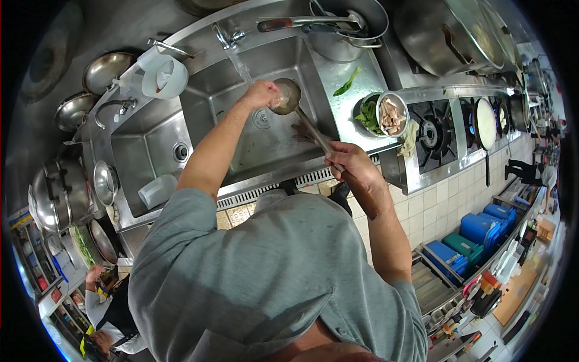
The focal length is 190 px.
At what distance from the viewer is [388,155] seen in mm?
807

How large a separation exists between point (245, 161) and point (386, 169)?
0.749m

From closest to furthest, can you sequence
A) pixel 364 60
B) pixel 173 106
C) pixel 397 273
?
1. pixel 397 273
2. pixel 364 60
3. pixel 173 106

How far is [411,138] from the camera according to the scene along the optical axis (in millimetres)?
612

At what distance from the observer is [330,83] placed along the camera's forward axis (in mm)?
571

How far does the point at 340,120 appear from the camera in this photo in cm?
59.5

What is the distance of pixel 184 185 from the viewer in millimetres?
324

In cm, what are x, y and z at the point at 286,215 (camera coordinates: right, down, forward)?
(-0.9, 6.7, 34.5)

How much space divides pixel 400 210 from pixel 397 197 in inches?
5.95

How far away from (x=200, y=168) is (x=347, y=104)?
507 millimetres

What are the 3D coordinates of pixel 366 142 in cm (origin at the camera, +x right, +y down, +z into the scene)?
(26.5, -13.2, 61.1)

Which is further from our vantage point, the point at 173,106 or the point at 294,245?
the point at 173,106

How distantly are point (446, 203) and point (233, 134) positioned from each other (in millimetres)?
2528

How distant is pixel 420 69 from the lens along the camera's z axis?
483 millimetres

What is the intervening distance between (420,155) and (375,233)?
1.677 feet

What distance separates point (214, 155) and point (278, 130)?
1.955ft

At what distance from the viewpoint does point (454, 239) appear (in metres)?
1.719

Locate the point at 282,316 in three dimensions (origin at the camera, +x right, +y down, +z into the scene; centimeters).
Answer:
(-0.9, 14.1, 15.4)

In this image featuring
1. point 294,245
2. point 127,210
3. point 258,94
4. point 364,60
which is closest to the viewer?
point 294,245

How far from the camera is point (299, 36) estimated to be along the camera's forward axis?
1.747 ft

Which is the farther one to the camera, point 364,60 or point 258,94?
point 364,60

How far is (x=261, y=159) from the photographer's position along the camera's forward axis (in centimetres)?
95.1
